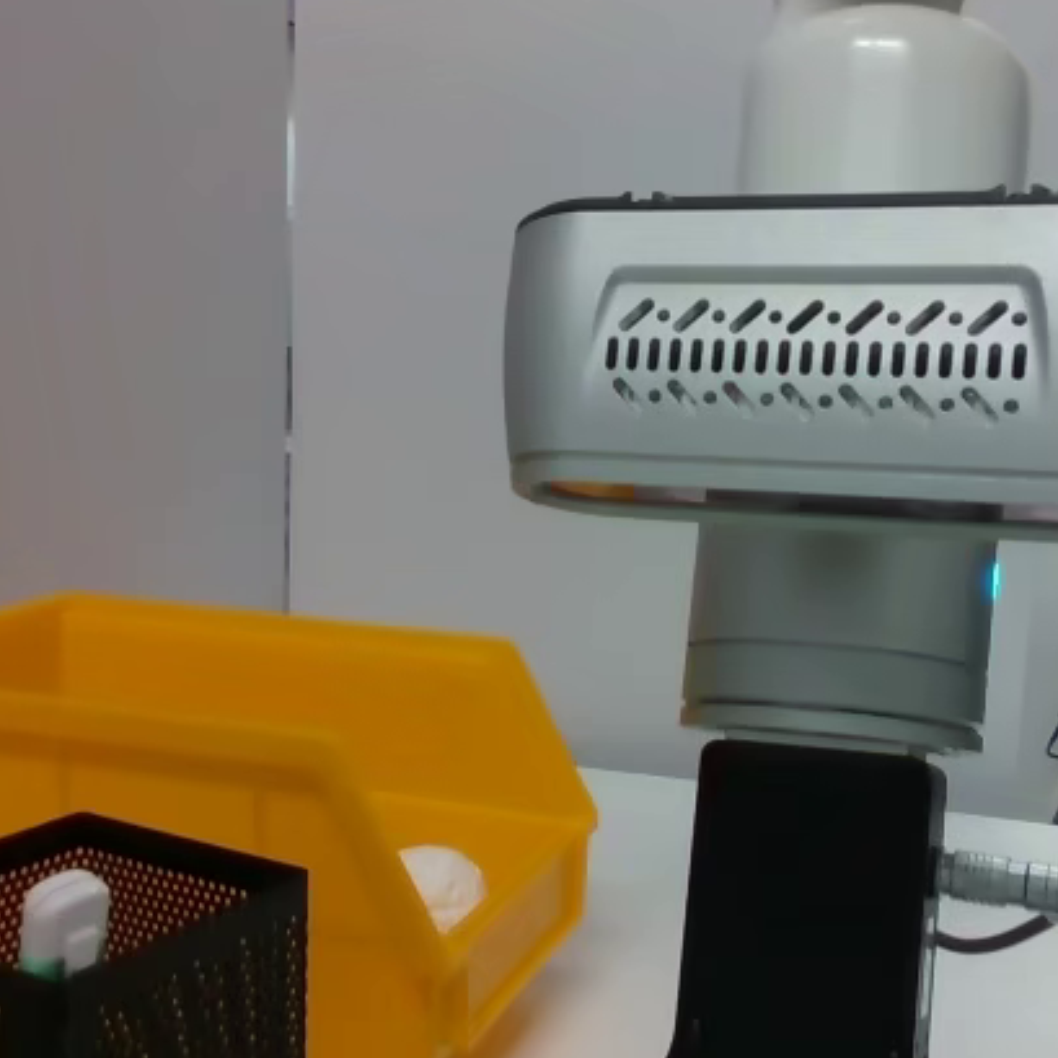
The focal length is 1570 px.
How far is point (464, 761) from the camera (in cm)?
56.0
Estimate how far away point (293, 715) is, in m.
0.576
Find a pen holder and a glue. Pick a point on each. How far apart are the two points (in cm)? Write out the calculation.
Pen holder: pixel (65, 1023), depth ≈ 29.4 cm
Glue: pixel (65, 919), depth ≈ 29.4 cm
Difference in the image plane ≈ 1.9 cm
Depth difference = 29.4 − 29.4 = 0.0 cm
Total distance = √(difference in the image plane² + depth difference²) = √(1.9² + 0.0²) = 1.9 cm
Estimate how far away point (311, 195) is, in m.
0.846
